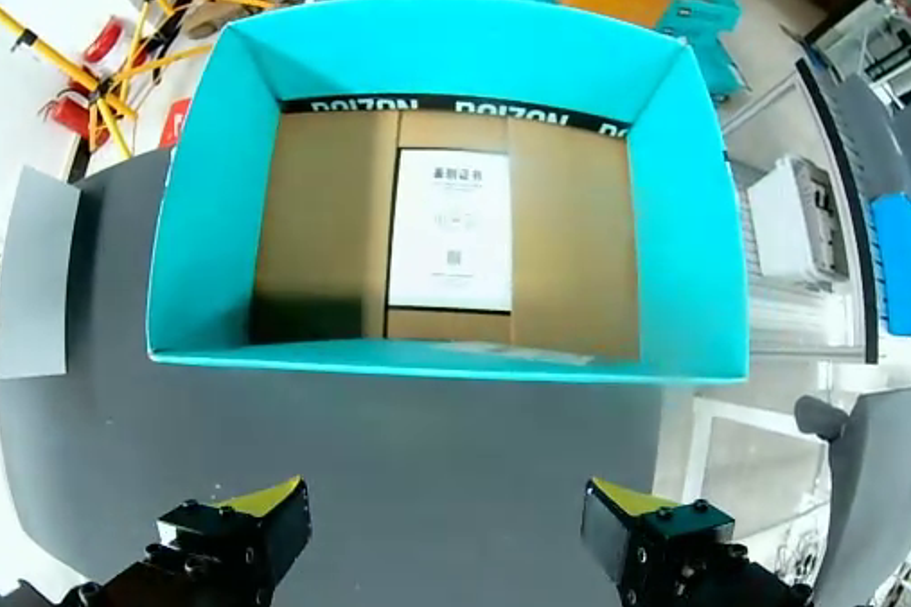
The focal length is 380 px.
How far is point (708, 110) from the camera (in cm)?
20.0
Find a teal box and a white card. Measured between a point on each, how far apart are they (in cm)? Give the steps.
Teal box: pixel (601, 67), depth: about 25.0 cm
White card: pixel (453, 193), depth: about 34.9 cm
Difference in the image plane: about 16.7 cm
Depth difference = 34.9 - 25.0 = 9.9 cm
Distance = sqrt(difference in the image plane^2 + depth difference^2) = sqrt(16.7^2 + 9.9^2) = 19.4 cm
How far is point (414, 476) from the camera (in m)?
0.350
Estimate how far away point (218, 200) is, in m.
0.255
